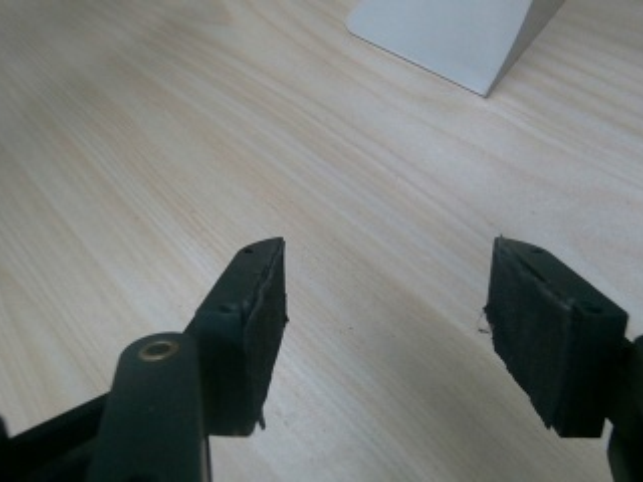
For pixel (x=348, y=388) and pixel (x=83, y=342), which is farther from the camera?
Pixel (x=83, y=342).
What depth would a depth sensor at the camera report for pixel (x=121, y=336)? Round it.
~19cm.
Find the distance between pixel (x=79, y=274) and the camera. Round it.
~21cm.
